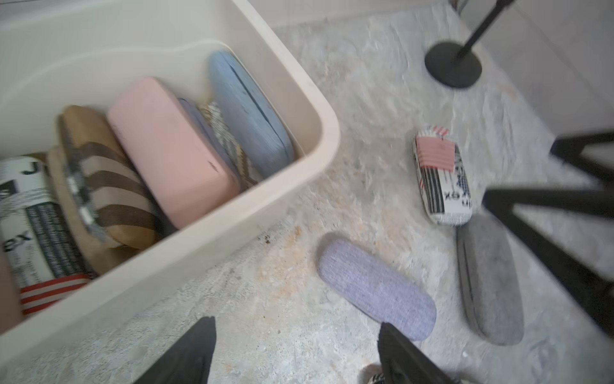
What lateral offset separates the plaid case located at (118, 211) from the gripper's fingertips, in cm?
15.0 centimeters left
What lateral offset separates the storage bin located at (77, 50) from the gripper's fingertips, in cm?
20.2 centimeters left
What lateral offset separates the pink case located at (190, 180) from the gripper's fingertips, in cm?
10.7 centimeters left
What's the z-distance of the pink case located at (190, 180) from the camera, in cm?
21.3 centimeters
how far forward along the gripper's axis is the storage bin relative to the finger tips
Use cm.
17.3 centimeters
Please tell me how far I should go up or down in the gripper's own frame to center on the storage bin. Use cm.
11.6 centimeters up
Please report the distance between the lens and the plaid case located at (118, 211). Use cm.
17.8 centimeters
